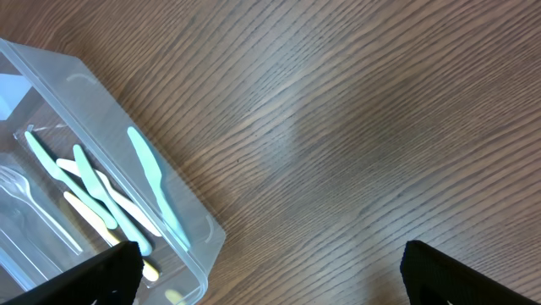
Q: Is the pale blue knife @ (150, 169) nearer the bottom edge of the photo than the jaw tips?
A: No.
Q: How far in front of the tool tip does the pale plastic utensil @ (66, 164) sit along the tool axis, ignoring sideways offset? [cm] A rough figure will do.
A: ~25 centimetres.
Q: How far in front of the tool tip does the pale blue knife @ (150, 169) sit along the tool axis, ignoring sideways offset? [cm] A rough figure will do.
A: ~23 centimetres.
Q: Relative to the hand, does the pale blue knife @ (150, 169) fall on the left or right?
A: Left.
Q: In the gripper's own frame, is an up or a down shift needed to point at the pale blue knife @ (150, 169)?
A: Down.
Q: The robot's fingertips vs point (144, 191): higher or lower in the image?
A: Lower.
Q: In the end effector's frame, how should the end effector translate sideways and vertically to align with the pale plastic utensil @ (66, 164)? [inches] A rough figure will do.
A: 11 inches left, then 4 inches down.
